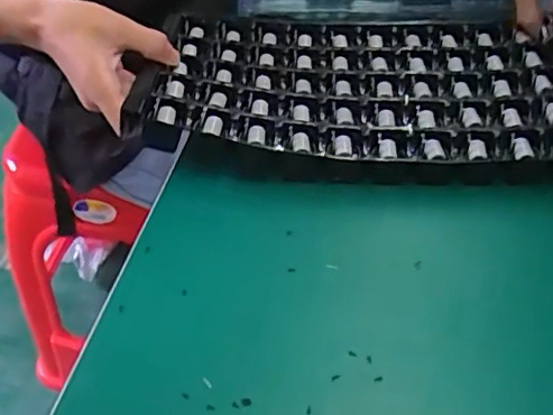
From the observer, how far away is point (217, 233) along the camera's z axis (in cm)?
44.9

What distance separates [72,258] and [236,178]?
912mm

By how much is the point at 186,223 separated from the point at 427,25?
0.30 metres

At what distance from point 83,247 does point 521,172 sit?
101.7 cm

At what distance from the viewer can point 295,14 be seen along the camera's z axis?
602 millimetres

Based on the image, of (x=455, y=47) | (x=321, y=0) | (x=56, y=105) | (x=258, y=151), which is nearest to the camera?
(x=258, y=151)

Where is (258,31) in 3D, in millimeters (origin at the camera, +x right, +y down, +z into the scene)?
(-16, -160, 586)

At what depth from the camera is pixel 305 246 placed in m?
0.44

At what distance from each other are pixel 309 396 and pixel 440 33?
36.2 cm

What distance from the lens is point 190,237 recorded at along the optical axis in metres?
0.45

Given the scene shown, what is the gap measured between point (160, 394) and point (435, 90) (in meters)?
0.32

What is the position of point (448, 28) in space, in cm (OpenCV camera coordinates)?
(15.7, -16.3, 57.9)

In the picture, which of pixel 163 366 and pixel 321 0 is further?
pixel 321 0

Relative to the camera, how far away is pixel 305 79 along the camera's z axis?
0.53m

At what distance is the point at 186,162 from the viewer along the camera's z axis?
47.6 cm

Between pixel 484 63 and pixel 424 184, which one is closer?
pixel 424 184

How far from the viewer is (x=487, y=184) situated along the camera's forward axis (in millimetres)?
472

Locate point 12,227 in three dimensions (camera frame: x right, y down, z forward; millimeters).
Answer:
(-372, 27, 941)

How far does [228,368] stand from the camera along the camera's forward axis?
15.01 inches

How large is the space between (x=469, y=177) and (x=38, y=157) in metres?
0.58

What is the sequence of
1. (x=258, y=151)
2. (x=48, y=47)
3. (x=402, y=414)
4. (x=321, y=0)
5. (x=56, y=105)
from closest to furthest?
1. (x=402, y=414)
2. (x=258, y=151)
3. (x=48, y=47)
4. (x=321, y=0)
5. (x=56, y=105)

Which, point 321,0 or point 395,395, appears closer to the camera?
point 395,395

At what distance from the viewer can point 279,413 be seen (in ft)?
1.19
